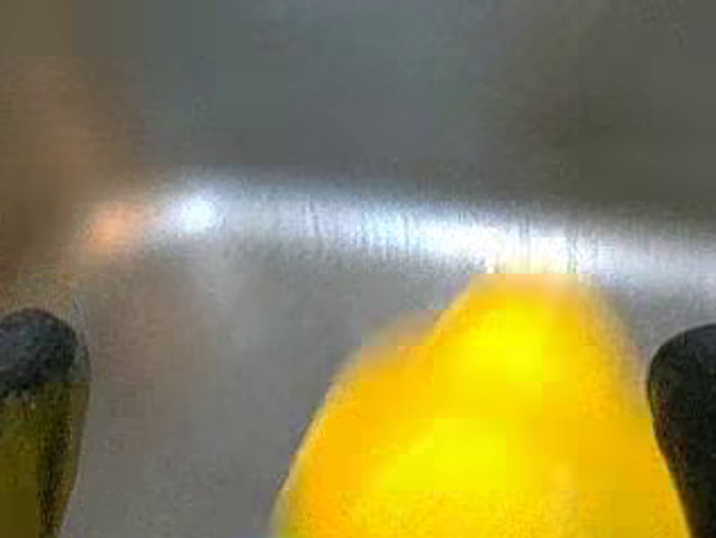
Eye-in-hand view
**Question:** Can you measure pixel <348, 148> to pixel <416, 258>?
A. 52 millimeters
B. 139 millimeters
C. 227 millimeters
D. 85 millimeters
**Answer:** A.

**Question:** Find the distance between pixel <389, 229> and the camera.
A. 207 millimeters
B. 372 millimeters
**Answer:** B.

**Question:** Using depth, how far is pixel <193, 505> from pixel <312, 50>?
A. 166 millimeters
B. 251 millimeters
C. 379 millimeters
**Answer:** A.

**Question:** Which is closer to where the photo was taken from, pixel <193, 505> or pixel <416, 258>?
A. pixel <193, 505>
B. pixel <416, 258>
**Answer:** A.

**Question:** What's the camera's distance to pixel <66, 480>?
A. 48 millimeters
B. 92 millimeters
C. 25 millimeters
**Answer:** B.

